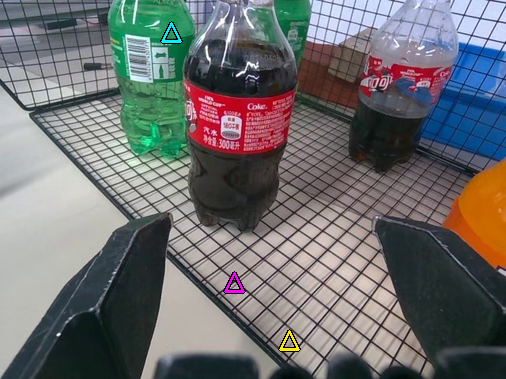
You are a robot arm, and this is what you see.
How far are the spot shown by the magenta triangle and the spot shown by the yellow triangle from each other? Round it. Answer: Approx. 5 cm.
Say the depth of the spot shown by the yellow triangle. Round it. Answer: Approx. 17 cm.
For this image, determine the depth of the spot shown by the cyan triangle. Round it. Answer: Approx. 22 cm.
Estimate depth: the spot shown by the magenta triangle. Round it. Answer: Approx. 20 cm.
